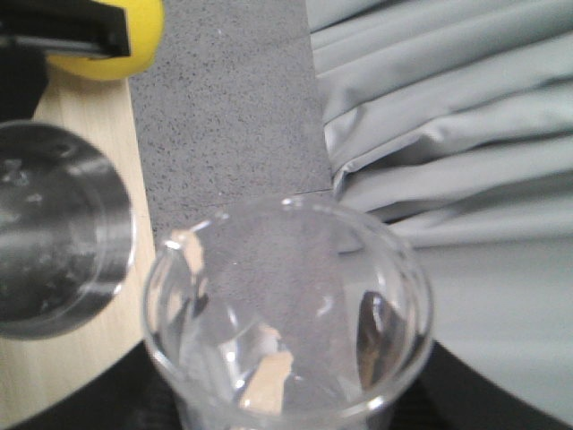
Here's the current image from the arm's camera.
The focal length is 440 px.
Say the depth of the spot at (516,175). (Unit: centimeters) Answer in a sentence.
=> The spot at (516,175) appears at a camera distance of 44.6 centimeters.
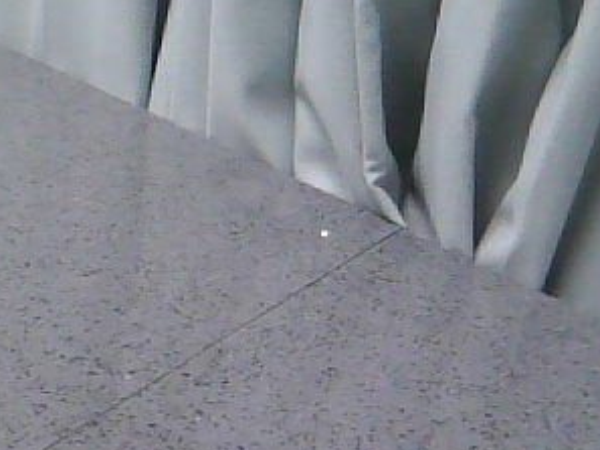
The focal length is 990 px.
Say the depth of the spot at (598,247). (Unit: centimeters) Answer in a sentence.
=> The spot at (598,247) appears at a camera distance of 54.8 centimeters.
